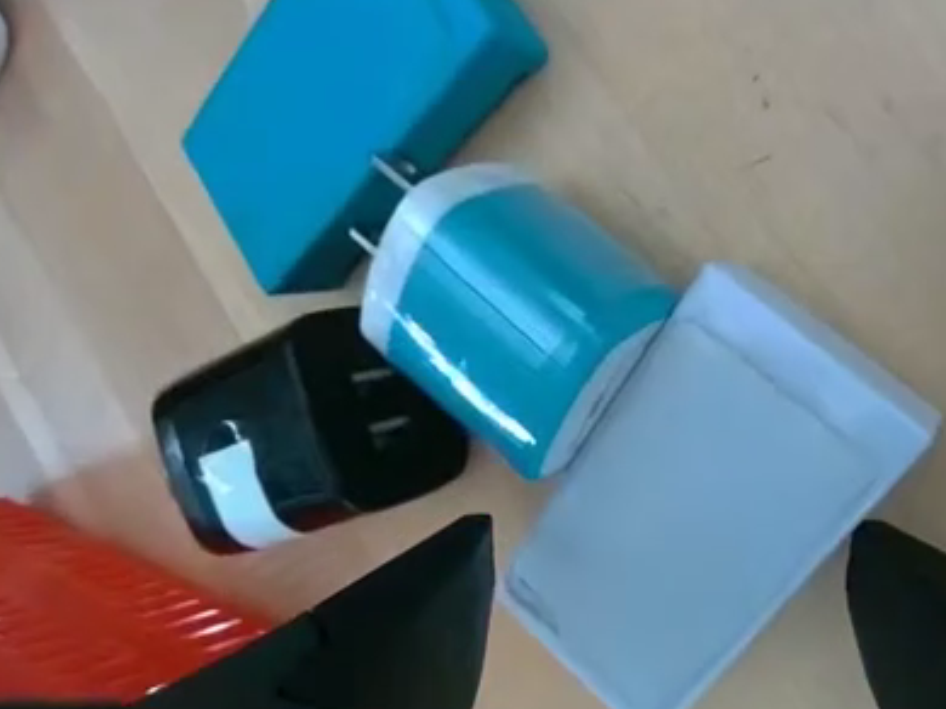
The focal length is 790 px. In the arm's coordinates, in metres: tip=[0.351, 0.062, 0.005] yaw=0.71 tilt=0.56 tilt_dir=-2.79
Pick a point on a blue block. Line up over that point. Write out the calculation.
Blue block: pixel (384, 54)
Spot straight below the gripper: (666, 551)
Offset right in the image: about -0.049 m
Offset up in the image: about 0.072 m
Image right, in the arm's axes = (cos(yaw), sin(yaw)) = (cos(0.71), sin(0.71)) = (0.758, 0.652)
Image up, in the arm's axes = (-sin(yaw), cos(yaw)) = (-0.652, 0.758)
Move = offset right * image right + offset up * image up = -0.049 * (0.758, 0.652) + 0.072 * (-0.652, 0.758) = (-0.084, 0.023) m
Goal = tip + move = (0.351, 0.062) + (-0.084, 0.023) = (0.267, 0.085) m
Distance to move = sqrt((-0.084)^2 + 0.023^2) = 0.087 m
Lined up already (within 0.02 m)? 0.087 >= 0.02, so no
